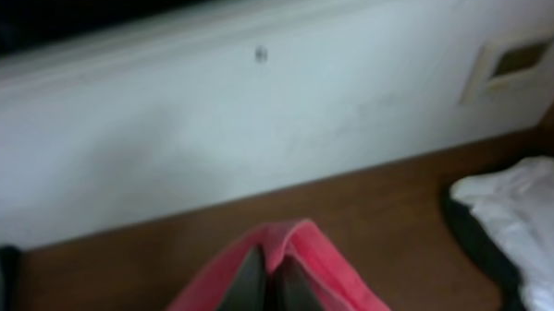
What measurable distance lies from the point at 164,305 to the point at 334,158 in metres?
0.429

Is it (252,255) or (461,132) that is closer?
(252,255)

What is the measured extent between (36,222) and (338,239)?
24.18 inches

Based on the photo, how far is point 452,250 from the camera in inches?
20.91

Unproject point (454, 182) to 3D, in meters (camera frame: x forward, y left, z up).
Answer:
(0.613, -0.358, -0.054)

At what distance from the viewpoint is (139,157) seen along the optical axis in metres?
0.518

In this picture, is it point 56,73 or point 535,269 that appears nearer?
point 56,73

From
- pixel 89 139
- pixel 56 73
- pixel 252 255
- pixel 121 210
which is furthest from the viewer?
pixel 121 210

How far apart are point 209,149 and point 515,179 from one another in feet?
1.859

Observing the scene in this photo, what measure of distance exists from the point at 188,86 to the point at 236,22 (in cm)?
11.6

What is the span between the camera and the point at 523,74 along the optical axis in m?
0.531

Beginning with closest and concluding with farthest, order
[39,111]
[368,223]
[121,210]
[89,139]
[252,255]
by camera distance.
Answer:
[252,255], [39,111], [89,139], [368,223], [121,210]

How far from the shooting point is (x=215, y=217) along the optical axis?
0.646m

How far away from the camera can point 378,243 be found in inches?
21.96

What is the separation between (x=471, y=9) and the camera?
1.386ft

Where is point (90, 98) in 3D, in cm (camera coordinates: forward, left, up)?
(41.4, 26.5, 8.1)

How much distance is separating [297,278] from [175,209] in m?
0.637

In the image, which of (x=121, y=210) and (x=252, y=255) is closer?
(x=252, y=255)

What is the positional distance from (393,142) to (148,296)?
566mm

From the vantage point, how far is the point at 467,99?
56.0 centimetres

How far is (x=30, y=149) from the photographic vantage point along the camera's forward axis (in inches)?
18.16

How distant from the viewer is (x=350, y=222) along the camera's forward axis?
0.592 meters

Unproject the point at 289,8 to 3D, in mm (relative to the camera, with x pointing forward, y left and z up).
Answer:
(378, -16, 187)
